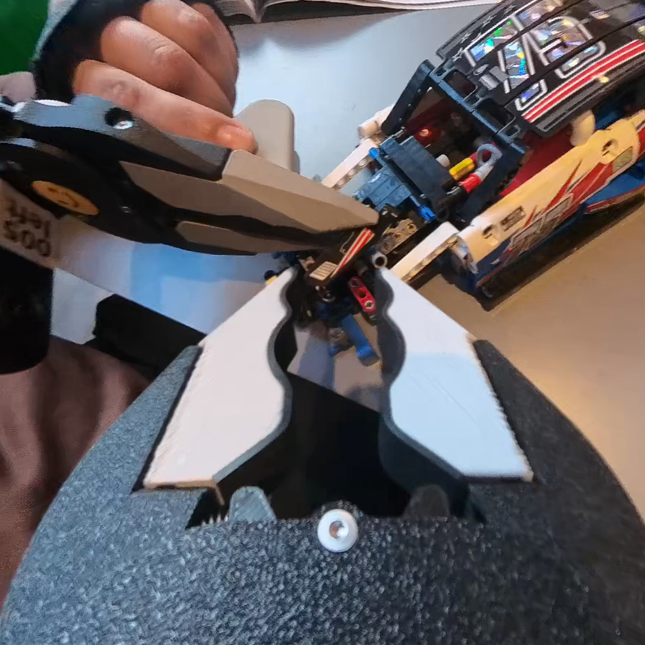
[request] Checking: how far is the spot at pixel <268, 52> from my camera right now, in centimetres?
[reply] Roughly 30.4 cm.
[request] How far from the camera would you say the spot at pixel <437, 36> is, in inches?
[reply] Roughly 9.7 in.
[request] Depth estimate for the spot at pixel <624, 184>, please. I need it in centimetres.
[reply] Roughly 15.9 cm.
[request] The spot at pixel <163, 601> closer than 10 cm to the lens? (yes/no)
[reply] Yes.
